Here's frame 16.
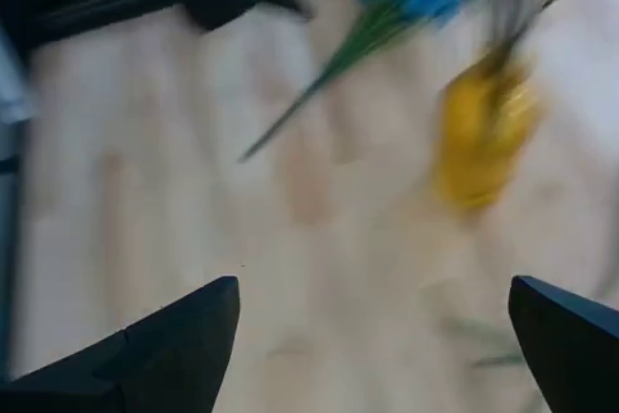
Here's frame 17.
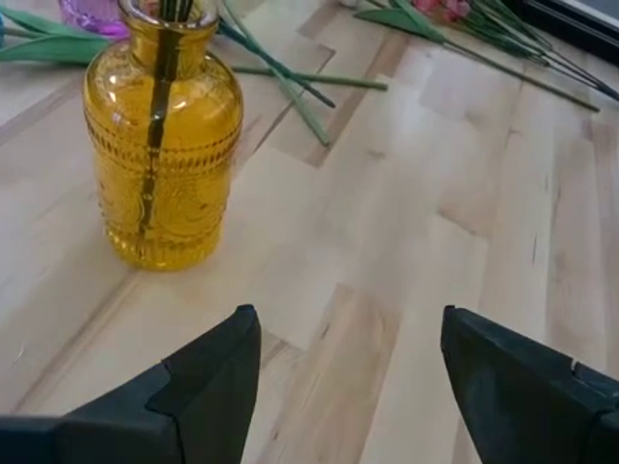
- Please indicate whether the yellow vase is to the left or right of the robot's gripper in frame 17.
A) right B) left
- B
